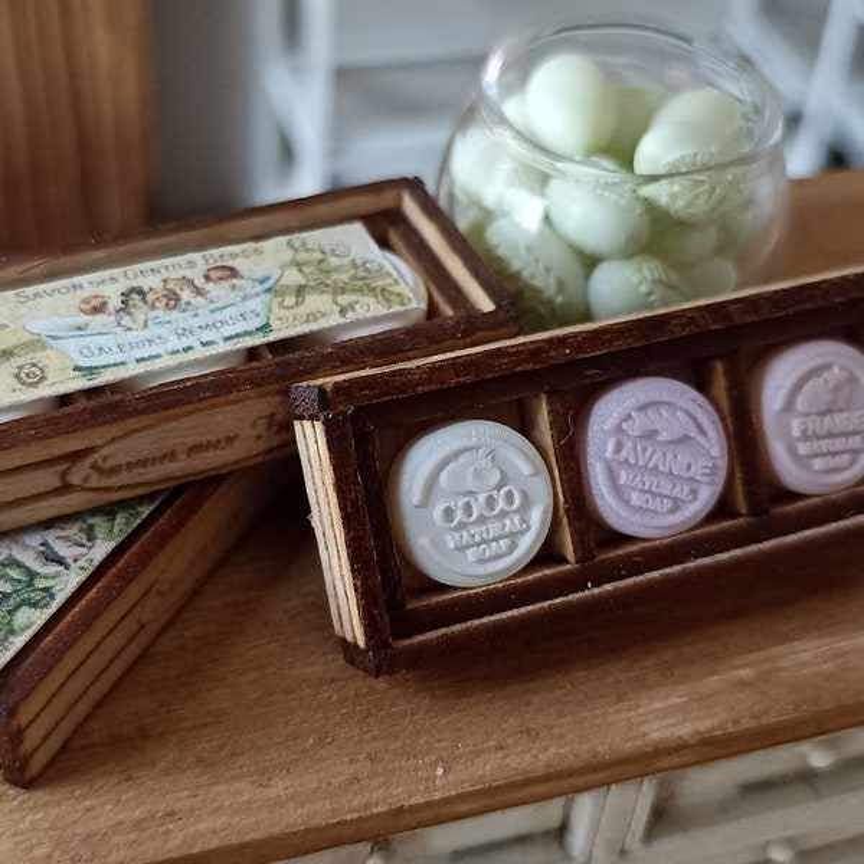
The vector from the glass jar at (x=617, y=172) to the embossed soap disc at (x=470, y=503) has a length of 2.5 cm.
The physical width of the glass jar at (x=617, y=172) comes out to 2.3 cm.
A grasp on the embossed soap disc at (x=470, y=503) requires a jaw opening of about 1.0 cm.
The depth of the glass jar at (x=617, y=172) is 11.6 cm.
The span of the jar rim along its longest direction is 2.2 cm.
